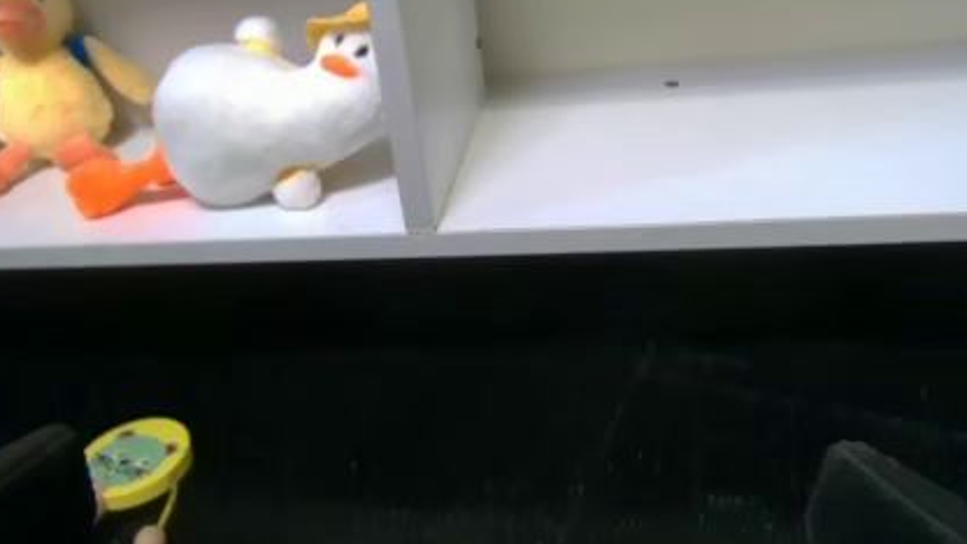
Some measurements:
Tell me if the fingertips are on the left or right side of the yellow duck as seen in the image.
right
Which horizontal side of the duck plush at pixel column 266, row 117 does the robot's hand occupy in the photo?
right
